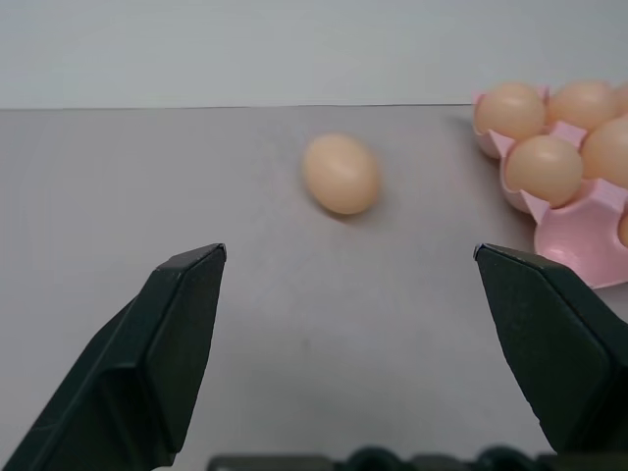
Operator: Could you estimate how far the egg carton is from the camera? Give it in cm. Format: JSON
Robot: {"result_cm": 21.3}
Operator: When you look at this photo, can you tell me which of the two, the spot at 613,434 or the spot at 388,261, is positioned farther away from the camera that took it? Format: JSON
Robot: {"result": "spot at 388,261"}
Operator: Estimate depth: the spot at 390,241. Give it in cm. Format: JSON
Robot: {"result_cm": 22.1}
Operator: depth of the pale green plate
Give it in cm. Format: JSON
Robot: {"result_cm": null}
